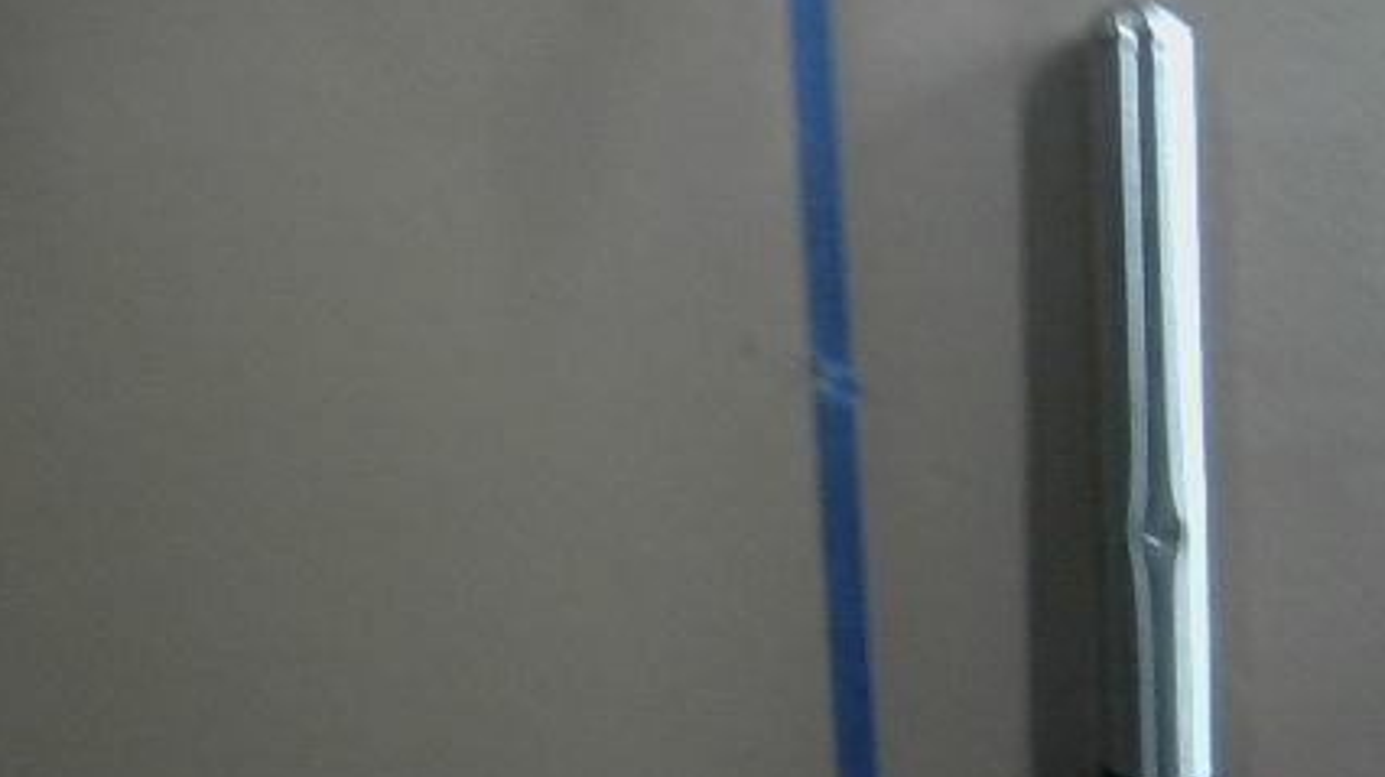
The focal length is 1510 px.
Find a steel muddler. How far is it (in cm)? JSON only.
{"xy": [1155, 508], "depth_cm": 35.1}
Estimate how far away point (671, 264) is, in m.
0.359
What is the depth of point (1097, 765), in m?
0.357
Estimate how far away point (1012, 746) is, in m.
0.358
